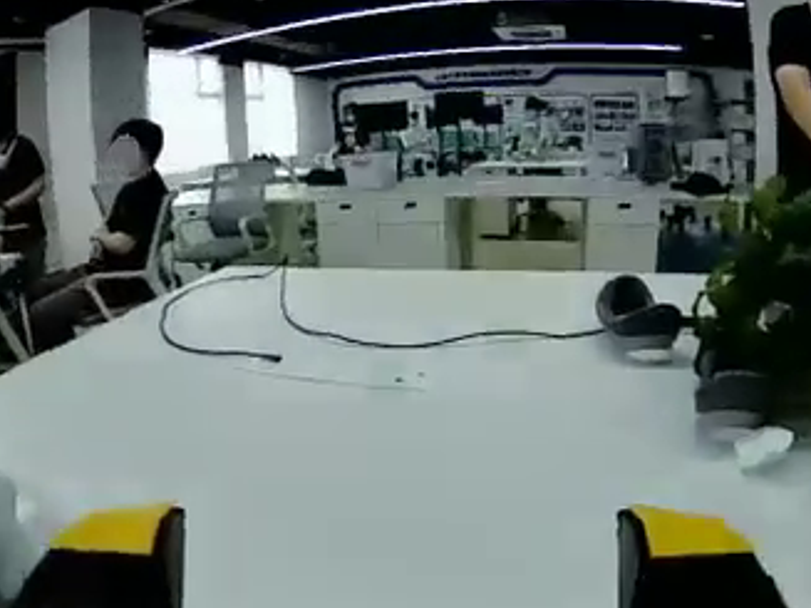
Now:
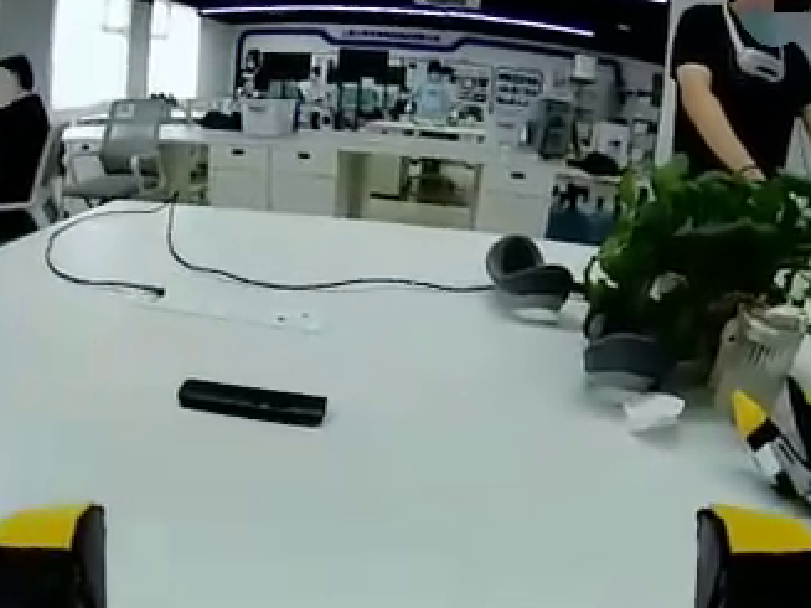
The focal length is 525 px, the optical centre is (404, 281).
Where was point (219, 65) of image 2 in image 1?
[318, 121]
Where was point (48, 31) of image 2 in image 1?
[142, 101]
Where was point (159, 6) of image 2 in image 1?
[251, 68]
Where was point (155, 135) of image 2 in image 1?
[260, 196]
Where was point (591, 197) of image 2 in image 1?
[698, 217]
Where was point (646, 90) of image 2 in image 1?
[738, 99]
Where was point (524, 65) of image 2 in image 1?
[618, 89]
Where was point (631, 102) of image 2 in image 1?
[726, 113]
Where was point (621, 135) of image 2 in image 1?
[720, 150]
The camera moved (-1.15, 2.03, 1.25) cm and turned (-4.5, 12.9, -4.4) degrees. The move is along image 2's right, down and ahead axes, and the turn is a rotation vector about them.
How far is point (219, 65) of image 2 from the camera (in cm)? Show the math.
Same point in image 1: (318, 121)
Lens distortion: too large to triangulate
Depth: about 514.8 cm
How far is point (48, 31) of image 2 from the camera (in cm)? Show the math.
Same point in image 1: (142, 101)
Lens distortion: too large to triangulate
Depth: about 340.1 cm
